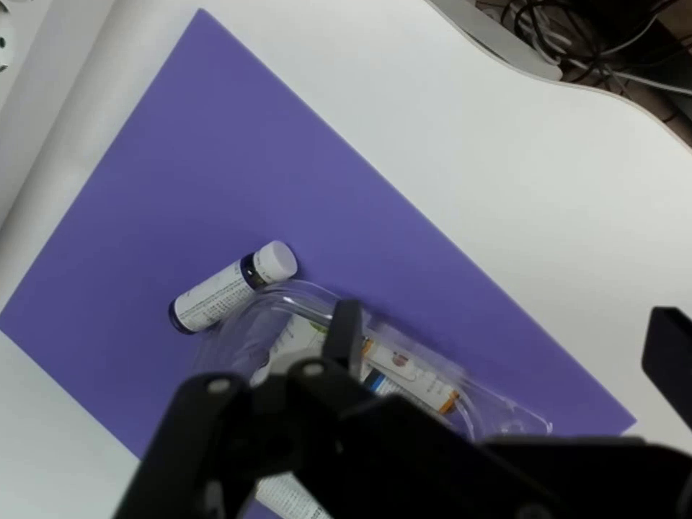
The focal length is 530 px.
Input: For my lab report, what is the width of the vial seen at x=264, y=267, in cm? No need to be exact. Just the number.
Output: 2
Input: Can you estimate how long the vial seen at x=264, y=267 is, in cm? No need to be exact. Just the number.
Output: 8
